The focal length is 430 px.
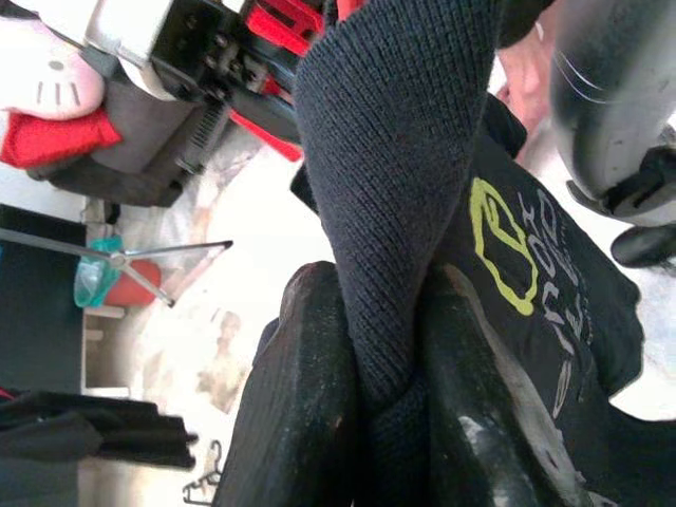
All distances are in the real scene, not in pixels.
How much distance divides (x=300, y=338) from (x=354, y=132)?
0.101 ft

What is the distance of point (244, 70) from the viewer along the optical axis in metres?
0.215

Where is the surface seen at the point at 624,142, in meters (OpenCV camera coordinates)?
(0.219, -0.083, 0.324)

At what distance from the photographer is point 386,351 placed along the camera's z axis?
0.061 m

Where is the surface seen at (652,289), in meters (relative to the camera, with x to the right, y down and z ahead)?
(0.519, 0.066, 0.699)

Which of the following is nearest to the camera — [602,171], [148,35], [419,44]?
[419,44]

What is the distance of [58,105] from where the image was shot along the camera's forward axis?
1218 mm

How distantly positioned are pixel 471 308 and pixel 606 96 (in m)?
0.292

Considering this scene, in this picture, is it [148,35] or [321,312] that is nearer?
[321,312]

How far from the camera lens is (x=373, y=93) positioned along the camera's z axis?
0.061m

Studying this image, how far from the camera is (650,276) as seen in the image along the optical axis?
706 mm

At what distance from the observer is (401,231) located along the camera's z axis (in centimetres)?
6.2

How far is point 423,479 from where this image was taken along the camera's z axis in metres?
0.061

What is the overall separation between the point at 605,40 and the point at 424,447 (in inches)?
11.54

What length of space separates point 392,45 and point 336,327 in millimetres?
41

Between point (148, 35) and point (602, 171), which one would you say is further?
point (602, 171)

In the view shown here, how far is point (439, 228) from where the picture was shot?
67mm

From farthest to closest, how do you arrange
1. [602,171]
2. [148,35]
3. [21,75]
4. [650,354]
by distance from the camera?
[21,75]
[650,354]
[602,171]
[148,35]

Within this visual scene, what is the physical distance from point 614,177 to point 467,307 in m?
0.391

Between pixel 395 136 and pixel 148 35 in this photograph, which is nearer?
pixel 395 136

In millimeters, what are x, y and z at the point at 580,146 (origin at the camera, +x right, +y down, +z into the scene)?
(195, -85, 343)

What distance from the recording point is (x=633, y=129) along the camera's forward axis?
30.6cm
